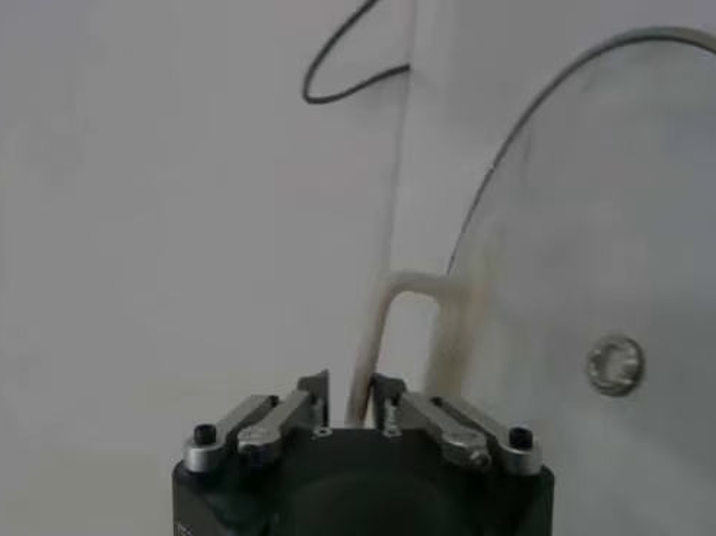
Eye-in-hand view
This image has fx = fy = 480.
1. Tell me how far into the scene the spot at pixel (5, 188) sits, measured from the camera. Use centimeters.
It's about 49 centimeters away.
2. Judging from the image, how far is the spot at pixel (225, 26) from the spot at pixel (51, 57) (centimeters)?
I'd say 19 centimeters.
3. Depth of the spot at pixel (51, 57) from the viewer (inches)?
That's 20 inches.
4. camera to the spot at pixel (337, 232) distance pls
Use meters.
Approximately 0.56 meters.
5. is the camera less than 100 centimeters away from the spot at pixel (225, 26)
yes
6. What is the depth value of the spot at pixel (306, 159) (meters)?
About 0.56 meters.
